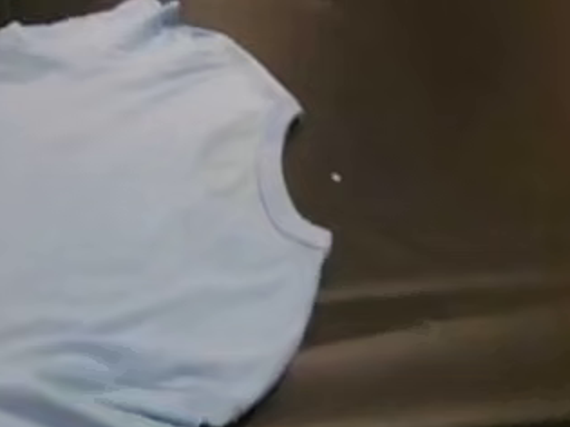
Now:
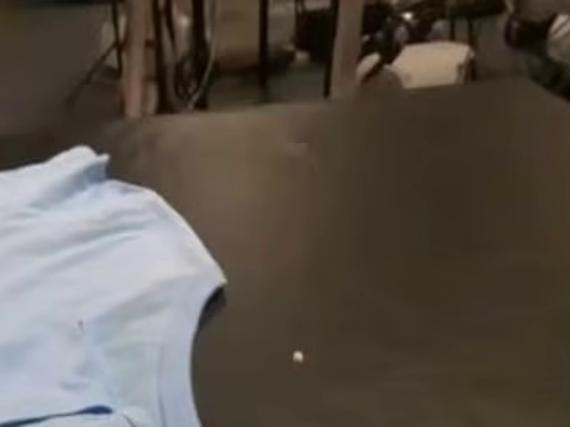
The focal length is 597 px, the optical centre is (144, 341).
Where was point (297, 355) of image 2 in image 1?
[335, 176]
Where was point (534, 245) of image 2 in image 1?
[530, 89]
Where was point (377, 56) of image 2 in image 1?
out of view
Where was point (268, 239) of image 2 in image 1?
[303, 86]
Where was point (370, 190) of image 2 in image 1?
[390, 43]
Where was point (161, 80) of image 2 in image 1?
out of view
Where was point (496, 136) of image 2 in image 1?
out of view
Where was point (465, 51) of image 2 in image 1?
out of view
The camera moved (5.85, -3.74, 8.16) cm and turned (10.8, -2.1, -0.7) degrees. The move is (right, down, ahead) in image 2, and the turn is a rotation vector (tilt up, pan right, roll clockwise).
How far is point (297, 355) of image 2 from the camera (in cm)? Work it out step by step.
Match in image 1: (335, 176)
Lens distortion: small
Without the rotation = (335, 176) rotated by (-10.8, 2.1, 0.7) degrees = (354, 294)
Disparity in y = 294 − 355 = -61 px
Pixels from centre = 294 − 341 = -47 px
Depth = (focal length × move down − pixels from centre × move ahead) / disparity = (597 × (-3.74) − (-47) × 8.16) / (-61) = (-2232.78 − (-383.52)) / (-61) = -1849.26 / (-61) = 30.3 cm
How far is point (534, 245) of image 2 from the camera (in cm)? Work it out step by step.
Match in image 1: (530, 89)
Lens distortion: small
Without the rotation = (530, 89) rotated by (-10.8, 2.1, 0.7) degrees = (540, 213)
Disparity in y = 213 − 245 = -32 px
Pixels from centre = 213 − 341 = -128 px
Depth = (focal length × move down − pixels from centre × move ahead) / disparity = (597 × (-3.74) − (-128) × 8.16) / (-32) = (-2232.78 − (-1044.48)) / (-32) = -1188.3 / (-32) = 37.1 cm
